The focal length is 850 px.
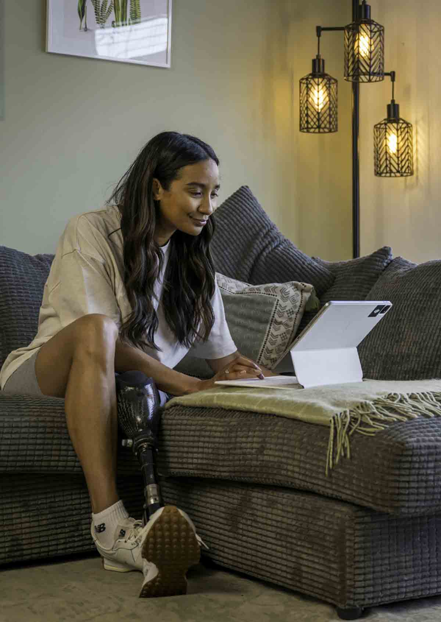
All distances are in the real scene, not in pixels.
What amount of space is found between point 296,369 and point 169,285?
1.78 ft

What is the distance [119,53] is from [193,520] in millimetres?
2175

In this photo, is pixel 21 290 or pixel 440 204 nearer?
pixel 21 290

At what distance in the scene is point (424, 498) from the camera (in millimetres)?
1432

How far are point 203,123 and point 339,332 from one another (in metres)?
2.02

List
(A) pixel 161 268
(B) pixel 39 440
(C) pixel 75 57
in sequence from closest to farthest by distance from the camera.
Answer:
(B) pixel 39 440 < (A) pixel 161 268 < (C) pixel 75 57

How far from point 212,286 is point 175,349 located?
0.20 meters

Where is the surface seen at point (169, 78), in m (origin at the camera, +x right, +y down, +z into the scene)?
(-0.21, -0.97, 3.56)

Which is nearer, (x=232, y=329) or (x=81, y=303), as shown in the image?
(x=81, y=303)

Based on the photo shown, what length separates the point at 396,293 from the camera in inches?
90.0

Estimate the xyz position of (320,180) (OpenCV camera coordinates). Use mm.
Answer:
(466, -606, 3988)

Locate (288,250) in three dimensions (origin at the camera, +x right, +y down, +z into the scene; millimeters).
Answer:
(219, -194, 2744)

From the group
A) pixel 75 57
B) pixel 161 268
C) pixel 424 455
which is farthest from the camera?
pixel 75 57

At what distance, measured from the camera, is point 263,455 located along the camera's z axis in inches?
64.7

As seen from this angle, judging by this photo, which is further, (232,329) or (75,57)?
(75,57)

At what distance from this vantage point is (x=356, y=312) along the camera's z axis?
5.97 feet

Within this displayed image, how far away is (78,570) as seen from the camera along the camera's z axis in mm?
1832

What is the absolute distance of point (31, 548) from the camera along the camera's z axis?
1866mm

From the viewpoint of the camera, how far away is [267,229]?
2.78 meters

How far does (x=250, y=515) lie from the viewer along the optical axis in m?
1.72

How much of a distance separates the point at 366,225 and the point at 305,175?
0.38m

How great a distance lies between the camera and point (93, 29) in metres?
3.35

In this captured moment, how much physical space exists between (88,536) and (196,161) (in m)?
0.93
